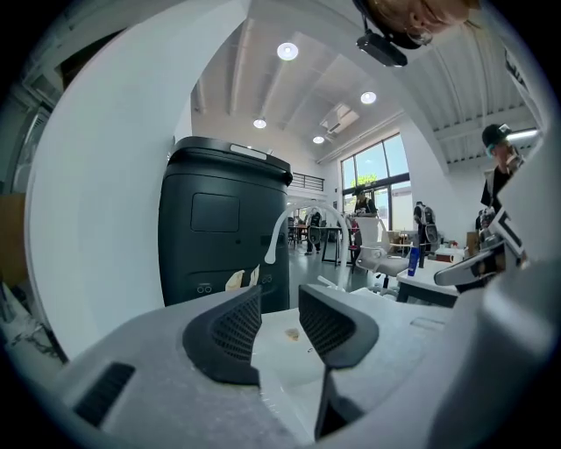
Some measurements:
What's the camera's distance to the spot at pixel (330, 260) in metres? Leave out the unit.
2.61
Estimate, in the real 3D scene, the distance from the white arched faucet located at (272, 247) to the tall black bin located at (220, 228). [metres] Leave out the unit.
0.19
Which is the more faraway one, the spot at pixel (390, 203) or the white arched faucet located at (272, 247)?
spot at pixel (390, 203)
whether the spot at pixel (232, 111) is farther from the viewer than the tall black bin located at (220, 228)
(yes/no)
yes
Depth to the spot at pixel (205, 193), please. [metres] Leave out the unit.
0.39
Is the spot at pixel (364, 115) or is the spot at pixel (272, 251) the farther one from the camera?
spot at pixel (364, 115)
